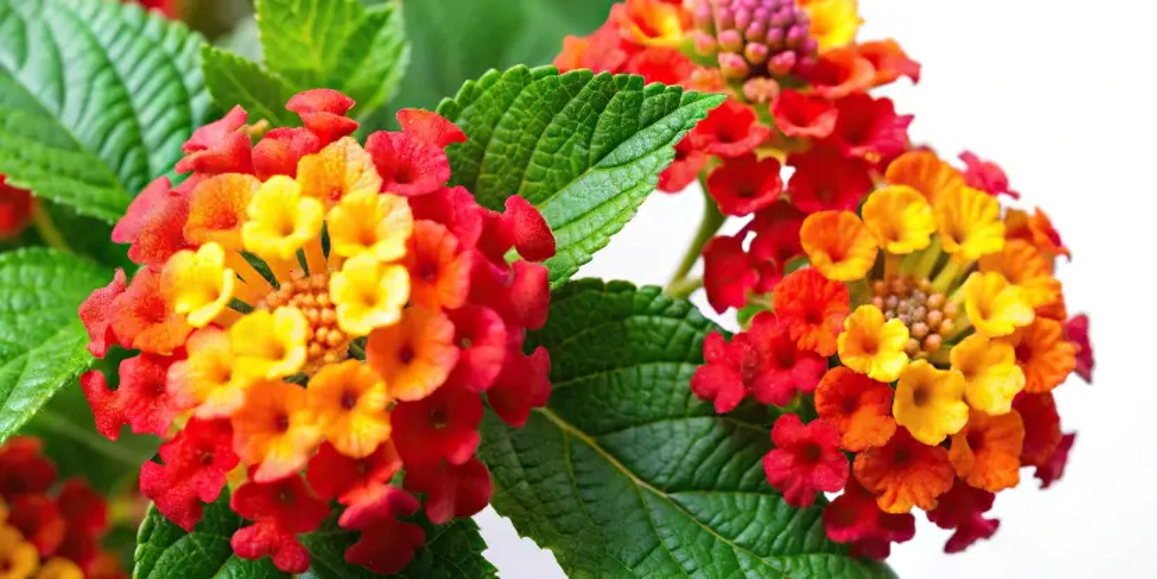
Q: need width of the orange flower cluster at (915, 357)
(A) 1.6 cm (B) 3.4 cm
A: B
Q: Estimate the camera's range to the small tubular flower at (276, 430).
(A) 1.9 cm (B) 14.2 cm (C) 3.7 cm (D) 7.2 cm
A: B
Q: depth from camera for the yellow lantana floret at (351, 406)
(A) 14.1 cm (B) 28.3 cm (C) 56.8 cm
A: A
Q: Camera-wise, the orange lantana floret at (414, 353) or the light green leaf at (569, 148), which is closer?
(A) the orange lantana floret (B) the light green leaf
A: A
